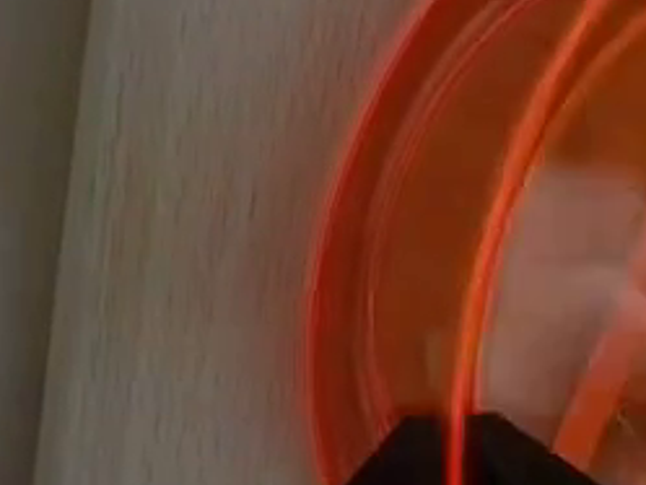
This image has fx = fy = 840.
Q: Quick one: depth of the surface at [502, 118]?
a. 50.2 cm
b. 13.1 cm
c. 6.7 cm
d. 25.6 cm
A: b
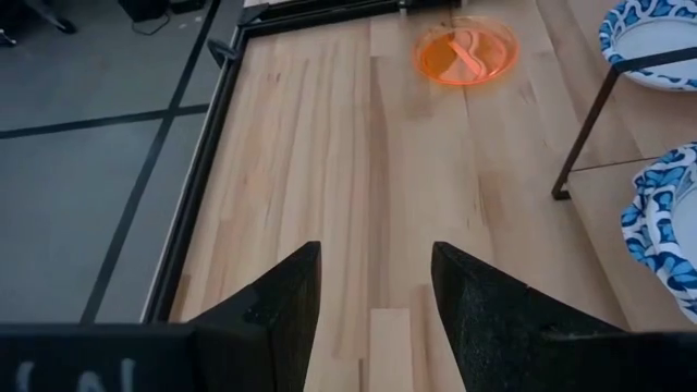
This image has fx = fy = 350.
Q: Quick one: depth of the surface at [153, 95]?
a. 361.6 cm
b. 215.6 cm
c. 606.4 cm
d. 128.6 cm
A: b
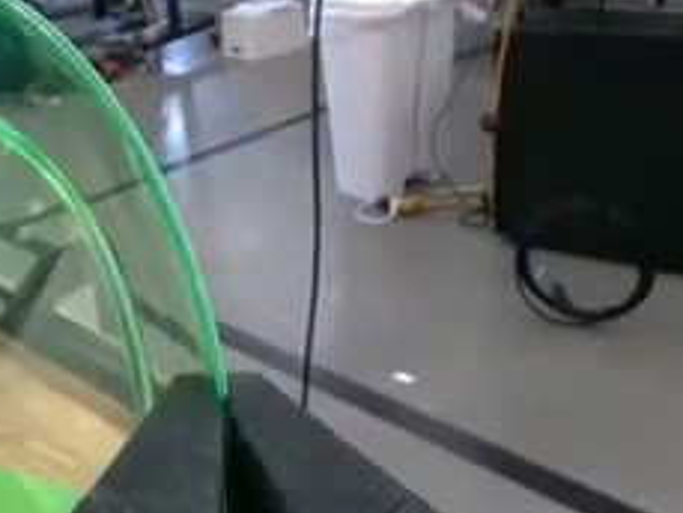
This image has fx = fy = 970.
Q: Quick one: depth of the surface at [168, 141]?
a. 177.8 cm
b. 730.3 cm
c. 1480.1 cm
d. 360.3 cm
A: d
